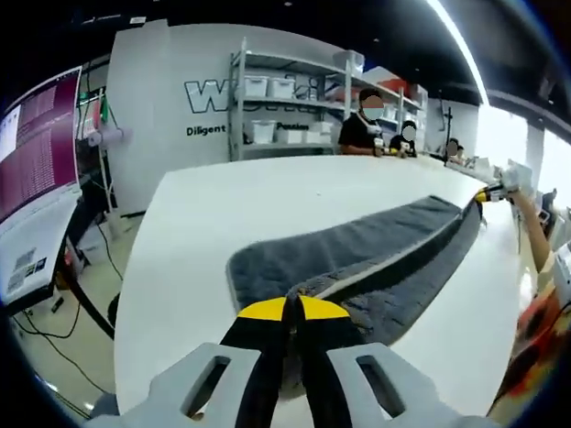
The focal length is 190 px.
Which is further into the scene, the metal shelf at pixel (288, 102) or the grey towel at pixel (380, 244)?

The metal shelf.

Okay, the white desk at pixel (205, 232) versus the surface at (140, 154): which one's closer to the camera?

The white desk at pixel (205, 232).

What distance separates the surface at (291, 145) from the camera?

~2318 millimeters.

